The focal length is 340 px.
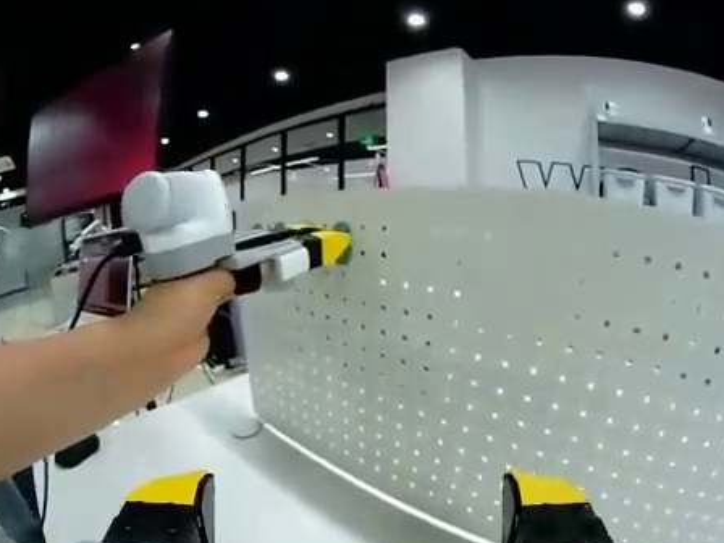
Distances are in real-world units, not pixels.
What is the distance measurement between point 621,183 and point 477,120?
1343 millimetres

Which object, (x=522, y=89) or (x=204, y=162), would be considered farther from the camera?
(x=204, y=162)

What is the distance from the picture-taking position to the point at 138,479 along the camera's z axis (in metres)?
0.351

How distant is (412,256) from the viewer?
308 millimetres

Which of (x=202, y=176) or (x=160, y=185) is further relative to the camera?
(x=202, y=176)

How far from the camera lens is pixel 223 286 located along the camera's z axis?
23.1cm

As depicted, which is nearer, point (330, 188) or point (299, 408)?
point (299, 408)

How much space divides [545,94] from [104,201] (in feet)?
9.380

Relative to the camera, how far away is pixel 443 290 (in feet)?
0.957

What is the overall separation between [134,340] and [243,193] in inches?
207.61

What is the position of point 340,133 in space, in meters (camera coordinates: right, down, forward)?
(-0.261, -1.723, 3.990)

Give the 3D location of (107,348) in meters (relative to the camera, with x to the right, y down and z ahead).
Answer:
(-0.166, 0.044, 0.174)

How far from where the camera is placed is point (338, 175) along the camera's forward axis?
4.079 meters

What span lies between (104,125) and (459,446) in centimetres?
85.9

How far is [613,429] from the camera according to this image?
199 millimetres

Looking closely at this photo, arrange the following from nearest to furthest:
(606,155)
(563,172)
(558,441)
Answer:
(558,441) < (606,155) < (563,172)

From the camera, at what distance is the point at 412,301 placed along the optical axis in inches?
12.32

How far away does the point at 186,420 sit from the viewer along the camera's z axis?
20.50 inches

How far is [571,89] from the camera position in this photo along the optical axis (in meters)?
2.036

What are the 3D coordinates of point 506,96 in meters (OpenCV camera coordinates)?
(1.173, -1.486, 2.377)

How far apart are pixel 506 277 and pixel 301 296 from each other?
0.810 ft

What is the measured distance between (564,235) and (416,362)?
182mm

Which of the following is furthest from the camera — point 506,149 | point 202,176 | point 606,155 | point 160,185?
point 506,149
